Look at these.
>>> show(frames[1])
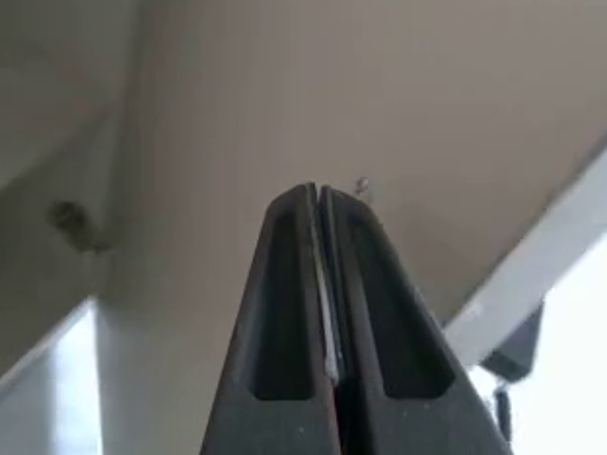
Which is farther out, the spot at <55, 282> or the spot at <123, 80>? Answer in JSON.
{"result": "spot at <55, 282>"}
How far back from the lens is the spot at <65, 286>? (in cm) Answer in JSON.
{"result_cm": 70}
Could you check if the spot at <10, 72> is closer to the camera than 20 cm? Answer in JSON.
{"result": false}
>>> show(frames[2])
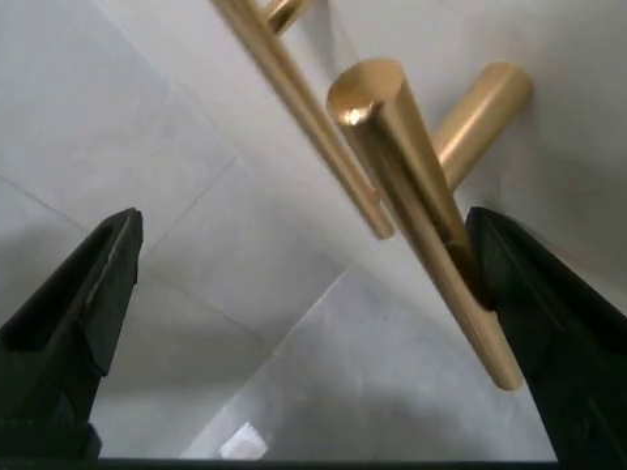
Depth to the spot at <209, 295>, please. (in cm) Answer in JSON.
{"result_cm": 68}
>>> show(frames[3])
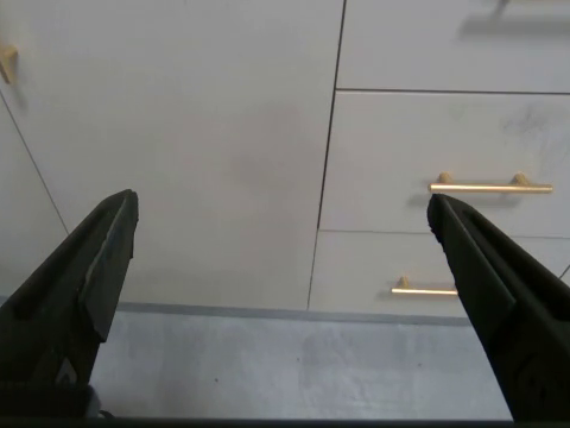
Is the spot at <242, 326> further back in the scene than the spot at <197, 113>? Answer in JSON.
{"result": true}
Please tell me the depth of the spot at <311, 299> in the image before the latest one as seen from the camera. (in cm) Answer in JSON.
{"result_cm": 82}
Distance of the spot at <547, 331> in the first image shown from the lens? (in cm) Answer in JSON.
{"result_cm": 101}
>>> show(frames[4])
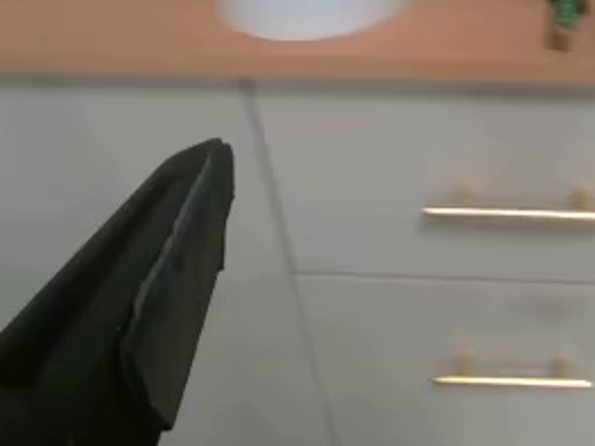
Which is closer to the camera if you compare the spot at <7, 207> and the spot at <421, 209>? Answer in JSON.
{"result": "spot at <421, 209>"}
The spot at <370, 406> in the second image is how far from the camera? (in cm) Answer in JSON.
{"result_cm": 74}
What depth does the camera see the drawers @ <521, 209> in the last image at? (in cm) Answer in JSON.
{"result_cm": 53}
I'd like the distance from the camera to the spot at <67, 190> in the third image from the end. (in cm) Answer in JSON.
{"result_cm": 47}
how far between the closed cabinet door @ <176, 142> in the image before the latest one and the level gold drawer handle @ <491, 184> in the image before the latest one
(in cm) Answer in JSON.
{"result_cm": 38}
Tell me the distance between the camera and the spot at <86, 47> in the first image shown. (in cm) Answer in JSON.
{"result_cm": 50}
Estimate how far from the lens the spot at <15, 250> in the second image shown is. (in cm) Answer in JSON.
{"result_cm": 48}
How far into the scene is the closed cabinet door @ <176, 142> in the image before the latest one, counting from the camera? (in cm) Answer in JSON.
{"result_cm": 45}
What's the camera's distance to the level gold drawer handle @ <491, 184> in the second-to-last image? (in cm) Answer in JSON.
{"result_cm": 49}
